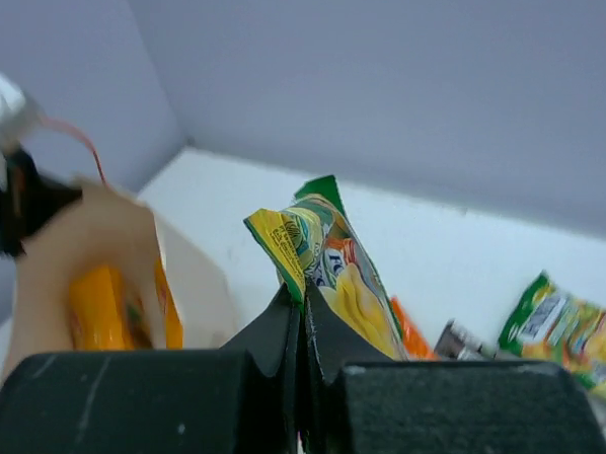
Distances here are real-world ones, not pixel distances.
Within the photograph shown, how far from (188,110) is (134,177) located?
0.20 metres

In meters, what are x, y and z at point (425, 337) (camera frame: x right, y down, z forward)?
(0.171, 0.155, 0.553)

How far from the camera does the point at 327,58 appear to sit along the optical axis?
672mm

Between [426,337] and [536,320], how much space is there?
0.14m

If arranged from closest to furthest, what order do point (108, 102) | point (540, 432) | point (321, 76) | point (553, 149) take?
point (540, 432), point (553, 149), point (321, 76), point (108, 102)

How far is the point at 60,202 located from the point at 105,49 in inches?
21.31

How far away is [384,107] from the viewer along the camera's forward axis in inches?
26.96

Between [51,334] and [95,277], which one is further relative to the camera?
[95,277]

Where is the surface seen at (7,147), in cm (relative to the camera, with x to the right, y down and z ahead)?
(-20.1, -5.4, 27.0)

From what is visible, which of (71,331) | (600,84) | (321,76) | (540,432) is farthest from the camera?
(321,76)

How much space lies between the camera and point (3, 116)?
0.833 ft

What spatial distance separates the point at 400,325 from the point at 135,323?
34.5 cm

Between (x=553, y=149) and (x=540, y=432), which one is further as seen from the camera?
(x=553, y=149)

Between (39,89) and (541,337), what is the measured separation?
2.861 feet

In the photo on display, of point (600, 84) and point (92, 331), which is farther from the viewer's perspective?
point (600, 84)

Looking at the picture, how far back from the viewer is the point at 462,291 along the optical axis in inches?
23.43

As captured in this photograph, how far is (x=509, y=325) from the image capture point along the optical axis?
0.53 meters

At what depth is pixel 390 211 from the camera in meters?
0.73

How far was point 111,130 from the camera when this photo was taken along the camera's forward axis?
83.5 cm

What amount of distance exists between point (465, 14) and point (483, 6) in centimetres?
2.4

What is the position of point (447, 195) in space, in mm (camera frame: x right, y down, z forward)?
(268, -59, 737)

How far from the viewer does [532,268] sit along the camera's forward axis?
0.60m

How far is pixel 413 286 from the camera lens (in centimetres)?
61.3
